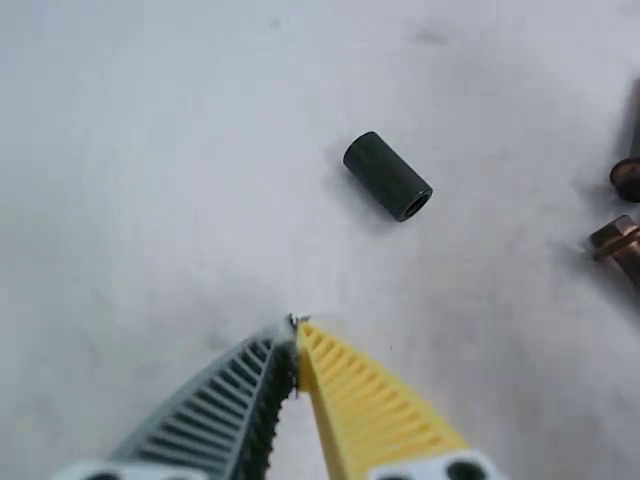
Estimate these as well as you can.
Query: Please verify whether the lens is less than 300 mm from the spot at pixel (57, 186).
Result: yes
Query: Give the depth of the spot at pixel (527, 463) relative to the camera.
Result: By my estimate, the spot at pixel (527, 463) is 150 mm from the camera.
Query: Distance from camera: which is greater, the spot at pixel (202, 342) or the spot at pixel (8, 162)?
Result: Of the spot at pixel (202, 342) and the spot at pixel (8, 162), the one farther from the camera is the spot at pixel (8, 162).
